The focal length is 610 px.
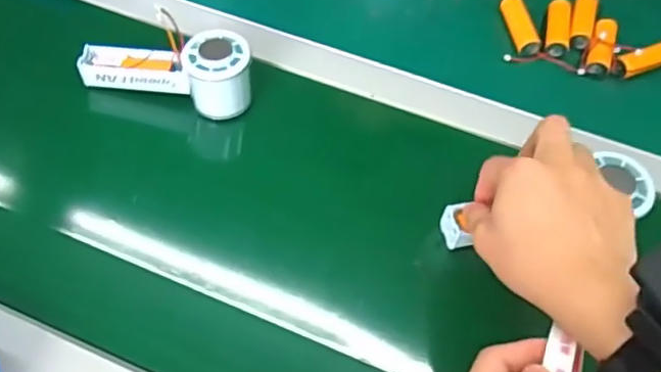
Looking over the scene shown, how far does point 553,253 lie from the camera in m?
0.372

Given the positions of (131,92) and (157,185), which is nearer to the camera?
(131,92)

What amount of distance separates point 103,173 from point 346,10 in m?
1.005

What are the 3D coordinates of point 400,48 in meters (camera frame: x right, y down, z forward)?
(0.071, -0.143, 0.638)

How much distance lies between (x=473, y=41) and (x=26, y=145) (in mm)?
1012

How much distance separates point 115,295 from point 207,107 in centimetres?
103.6

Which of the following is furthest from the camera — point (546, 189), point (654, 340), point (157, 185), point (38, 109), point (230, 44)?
point (157, 185)

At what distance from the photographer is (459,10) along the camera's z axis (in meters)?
0.662

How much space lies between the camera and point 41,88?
48.83 inches

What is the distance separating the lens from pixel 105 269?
4.674 ft

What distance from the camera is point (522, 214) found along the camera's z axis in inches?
15.31

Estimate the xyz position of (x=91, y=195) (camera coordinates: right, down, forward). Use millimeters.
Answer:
(-585, 23, 1457)

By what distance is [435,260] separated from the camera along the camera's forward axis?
518 mm

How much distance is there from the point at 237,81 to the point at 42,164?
977 millimetres

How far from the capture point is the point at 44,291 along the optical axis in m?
1.365

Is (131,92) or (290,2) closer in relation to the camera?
(131,92)

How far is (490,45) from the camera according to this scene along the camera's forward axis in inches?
25.37

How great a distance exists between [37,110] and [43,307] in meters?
0.447

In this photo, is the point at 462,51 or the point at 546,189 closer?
the point at 546,189

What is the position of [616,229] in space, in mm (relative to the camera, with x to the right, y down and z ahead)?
(171, 25, 391)

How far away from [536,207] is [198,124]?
31.8 cm

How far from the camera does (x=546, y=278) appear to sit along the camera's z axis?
37.5cm

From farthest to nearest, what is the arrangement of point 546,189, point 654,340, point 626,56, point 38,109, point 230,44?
1. point 38,109
2. point 626,56
3. point 230,44
4. point 546,189
5. point 654,340
